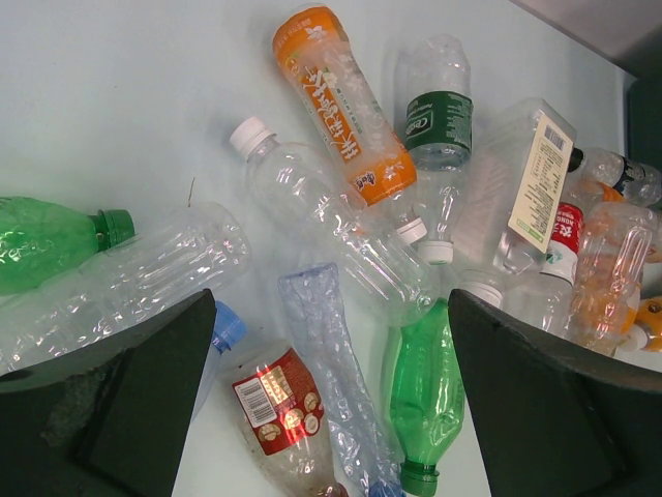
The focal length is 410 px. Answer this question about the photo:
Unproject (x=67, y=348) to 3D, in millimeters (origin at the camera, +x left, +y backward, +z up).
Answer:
(162, -243, -59)

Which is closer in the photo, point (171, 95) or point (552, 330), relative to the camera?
point (171, 95)

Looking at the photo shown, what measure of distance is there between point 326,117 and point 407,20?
20.6 cm

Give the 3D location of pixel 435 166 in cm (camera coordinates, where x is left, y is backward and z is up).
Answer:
(-9.2, -36.7, 7.8)

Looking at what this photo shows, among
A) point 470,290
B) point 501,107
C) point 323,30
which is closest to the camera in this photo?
point 323,30

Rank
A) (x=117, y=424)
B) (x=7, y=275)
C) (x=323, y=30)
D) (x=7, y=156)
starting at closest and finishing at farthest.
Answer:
(x=117, y=424)
(x=7, y=275)
(x=7, y=156)
(x=323, y=30)

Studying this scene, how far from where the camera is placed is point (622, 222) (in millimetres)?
420

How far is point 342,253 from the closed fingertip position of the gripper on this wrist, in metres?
0.175

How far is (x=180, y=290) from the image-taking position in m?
0.266

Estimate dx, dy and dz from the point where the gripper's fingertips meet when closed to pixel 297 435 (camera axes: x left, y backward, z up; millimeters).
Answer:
(23, -123, -107)

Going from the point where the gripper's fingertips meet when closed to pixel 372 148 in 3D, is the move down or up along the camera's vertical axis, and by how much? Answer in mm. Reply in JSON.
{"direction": "up", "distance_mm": 101}

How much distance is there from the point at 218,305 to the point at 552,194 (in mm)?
319

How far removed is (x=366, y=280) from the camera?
330mm

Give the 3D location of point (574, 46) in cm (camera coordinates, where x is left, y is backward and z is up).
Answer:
(-35.2, -58.6, 30.1)

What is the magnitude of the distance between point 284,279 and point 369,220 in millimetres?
86

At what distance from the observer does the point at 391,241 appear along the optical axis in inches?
13.28

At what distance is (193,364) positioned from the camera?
0.132 m

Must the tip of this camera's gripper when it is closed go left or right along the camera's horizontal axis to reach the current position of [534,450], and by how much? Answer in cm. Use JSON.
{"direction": "right", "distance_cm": 4.3}

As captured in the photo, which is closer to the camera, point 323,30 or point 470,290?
point 323,30

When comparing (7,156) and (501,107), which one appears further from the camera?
(501,107)

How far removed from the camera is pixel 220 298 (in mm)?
316

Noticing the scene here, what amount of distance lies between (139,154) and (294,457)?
0.248 metres

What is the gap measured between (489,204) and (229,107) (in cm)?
24.5

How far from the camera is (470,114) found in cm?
38.4

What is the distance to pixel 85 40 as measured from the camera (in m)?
0.303

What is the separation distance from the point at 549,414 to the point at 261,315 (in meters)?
0.272

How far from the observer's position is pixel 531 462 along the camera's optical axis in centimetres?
8.4
